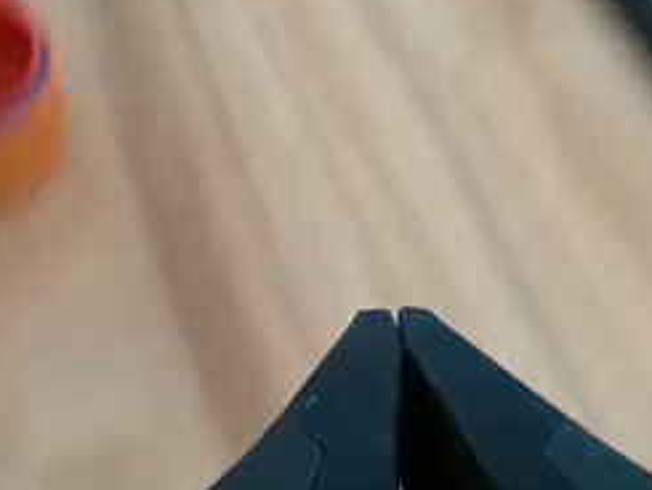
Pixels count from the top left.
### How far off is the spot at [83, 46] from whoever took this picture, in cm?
43.8 cm.

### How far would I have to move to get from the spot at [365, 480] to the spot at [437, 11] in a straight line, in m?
0.430 m.

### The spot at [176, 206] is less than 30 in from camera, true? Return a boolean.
True

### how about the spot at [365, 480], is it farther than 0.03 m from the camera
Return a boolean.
True

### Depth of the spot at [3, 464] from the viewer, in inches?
13.2 in.

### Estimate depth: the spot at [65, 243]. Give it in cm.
38.2 cm.

